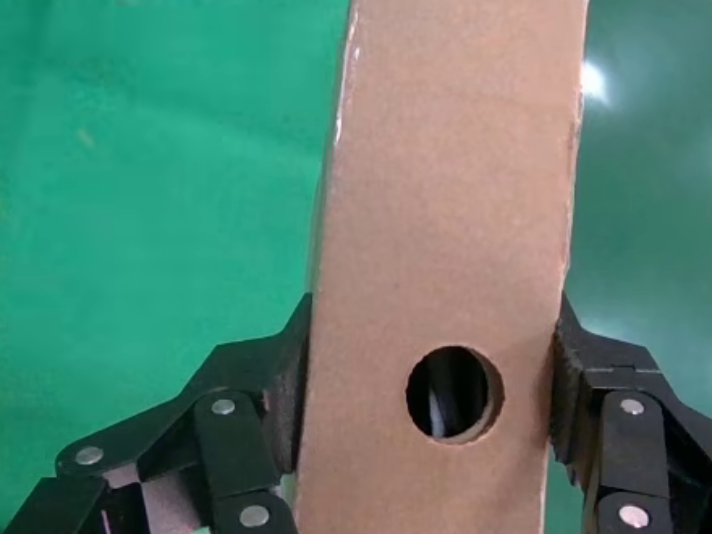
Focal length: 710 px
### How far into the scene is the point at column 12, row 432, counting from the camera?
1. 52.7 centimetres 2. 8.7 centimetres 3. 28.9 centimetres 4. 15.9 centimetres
1. 52.7 centimetres

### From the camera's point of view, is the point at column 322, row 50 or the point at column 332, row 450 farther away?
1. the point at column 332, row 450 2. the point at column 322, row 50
2. the point at column 322, row 50

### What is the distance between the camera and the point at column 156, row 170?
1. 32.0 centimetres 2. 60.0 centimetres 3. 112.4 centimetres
2. 60.0 centimetres

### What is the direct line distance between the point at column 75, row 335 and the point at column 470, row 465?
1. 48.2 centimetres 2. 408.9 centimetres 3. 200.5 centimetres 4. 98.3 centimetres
1. 48.2 centimetres

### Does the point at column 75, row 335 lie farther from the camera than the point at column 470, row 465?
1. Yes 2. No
1. Yes

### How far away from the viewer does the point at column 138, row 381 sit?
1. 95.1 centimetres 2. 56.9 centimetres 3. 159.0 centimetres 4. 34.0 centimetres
2. 56.9 centimetres

